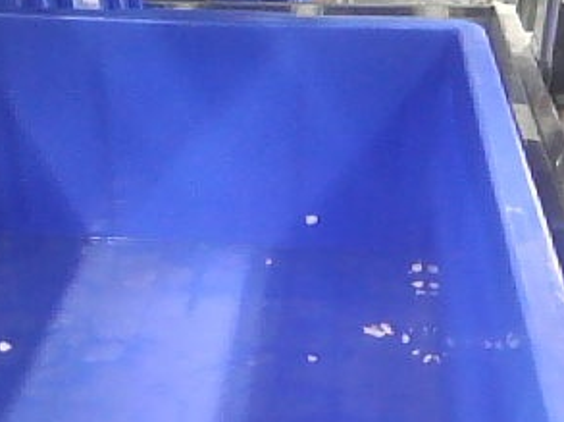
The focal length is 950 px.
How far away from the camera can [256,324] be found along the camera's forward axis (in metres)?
0.61

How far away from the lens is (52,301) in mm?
624

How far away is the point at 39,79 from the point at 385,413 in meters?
0.32

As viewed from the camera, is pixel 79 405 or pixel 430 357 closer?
pixel 79 405

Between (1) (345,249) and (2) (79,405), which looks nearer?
(2) (79,405)

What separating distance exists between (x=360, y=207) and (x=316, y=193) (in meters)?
0.03

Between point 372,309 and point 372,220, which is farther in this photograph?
point 372,220

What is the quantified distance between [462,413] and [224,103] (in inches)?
10.28

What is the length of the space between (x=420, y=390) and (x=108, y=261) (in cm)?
24.0

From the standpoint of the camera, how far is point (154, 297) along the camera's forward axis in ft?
2.07

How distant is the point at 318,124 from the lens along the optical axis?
0.64 m

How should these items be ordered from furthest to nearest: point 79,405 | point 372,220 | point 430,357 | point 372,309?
point 372,220
point 372,309
point 430,357
point 79,405

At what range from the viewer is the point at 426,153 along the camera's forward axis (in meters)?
0.64

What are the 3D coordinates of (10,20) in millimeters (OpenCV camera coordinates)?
(-177, -124, 622)

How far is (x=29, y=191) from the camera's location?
0.68 metres

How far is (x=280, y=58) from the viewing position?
62.0 cm

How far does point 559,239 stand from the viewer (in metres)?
0.69

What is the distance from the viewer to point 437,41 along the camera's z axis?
60.9 centimetres

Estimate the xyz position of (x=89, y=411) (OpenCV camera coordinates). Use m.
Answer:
(-0.109, 0.114, 0.535)

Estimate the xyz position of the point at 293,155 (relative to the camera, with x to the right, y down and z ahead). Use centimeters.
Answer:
(0.8, -3.8, 65.1)

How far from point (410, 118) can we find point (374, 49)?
2.10 inches

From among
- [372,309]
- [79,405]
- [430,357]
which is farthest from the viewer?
[372,309]

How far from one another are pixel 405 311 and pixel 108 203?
0.22 meters
